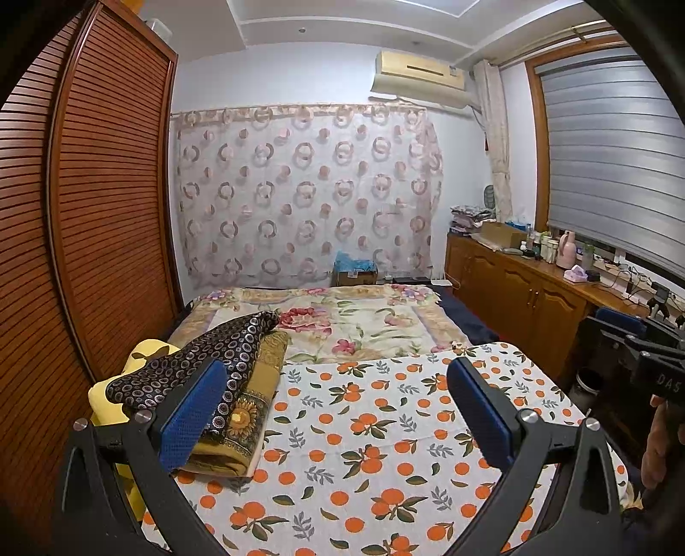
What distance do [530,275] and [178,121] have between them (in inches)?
118.55

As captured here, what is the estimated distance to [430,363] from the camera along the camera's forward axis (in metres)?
0.476

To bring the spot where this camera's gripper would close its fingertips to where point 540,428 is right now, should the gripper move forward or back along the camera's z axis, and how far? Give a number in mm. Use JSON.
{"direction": "back", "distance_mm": 75}

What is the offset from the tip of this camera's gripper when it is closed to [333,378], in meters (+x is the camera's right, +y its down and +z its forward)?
(-0.004, 0.127, 0.321)

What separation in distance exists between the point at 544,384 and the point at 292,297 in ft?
4.311

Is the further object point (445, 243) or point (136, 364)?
point (445, 243)

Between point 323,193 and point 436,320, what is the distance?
142.8cm

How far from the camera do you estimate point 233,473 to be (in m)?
0.248

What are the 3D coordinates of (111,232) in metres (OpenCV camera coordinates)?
(-0.805, -0.198, 0.677)

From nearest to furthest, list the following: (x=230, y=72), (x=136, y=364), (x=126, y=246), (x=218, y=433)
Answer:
(x=218, y=433) < (x=136, y=364) < (x=126, y=246) < (x=230, y=72)

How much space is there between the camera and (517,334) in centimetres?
145.8

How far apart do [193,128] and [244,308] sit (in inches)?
68.54

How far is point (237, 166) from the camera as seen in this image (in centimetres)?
194.2

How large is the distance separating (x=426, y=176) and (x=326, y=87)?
1188 millimetres

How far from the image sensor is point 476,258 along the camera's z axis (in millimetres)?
1928

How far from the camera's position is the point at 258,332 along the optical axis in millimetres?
450

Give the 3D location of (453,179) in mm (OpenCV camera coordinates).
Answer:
(1103, -1017, 2163)

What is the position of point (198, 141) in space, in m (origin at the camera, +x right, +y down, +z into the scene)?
(-1.188, -1.263, 1.810)

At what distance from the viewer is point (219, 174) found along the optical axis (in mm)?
1944

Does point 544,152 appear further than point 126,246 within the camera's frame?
Yes

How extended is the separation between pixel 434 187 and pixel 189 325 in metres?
2.189

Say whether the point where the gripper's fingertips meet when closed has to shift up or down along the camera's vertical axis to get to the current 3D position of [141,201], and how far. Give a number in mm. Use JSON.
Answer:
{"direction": "up", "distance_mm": 408}

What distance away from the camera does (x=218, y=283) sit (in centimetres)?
226.3

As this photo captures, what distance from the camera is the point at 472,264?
6.566ft

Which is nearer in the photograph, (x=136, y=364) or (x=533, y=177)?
(x=136, y=364)

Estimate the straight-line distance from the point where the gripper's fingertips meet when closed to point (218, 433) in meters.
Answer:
0.235

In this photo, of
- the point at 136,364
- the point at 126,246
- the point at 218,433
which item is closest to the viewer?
the point at 218,433
